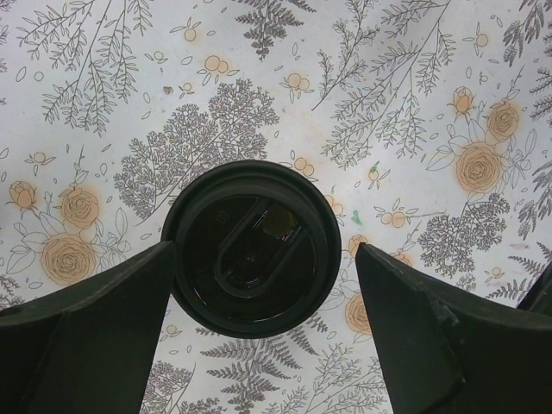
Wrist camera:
**Could you tell me the width of the black lid? Report lengths in centimetres. Return JSON.**
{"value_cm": 7.9}

**At what distance from the camera does the black lid appear? Report lengths in centimetres. Return JSON.**
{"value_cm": 16.0}

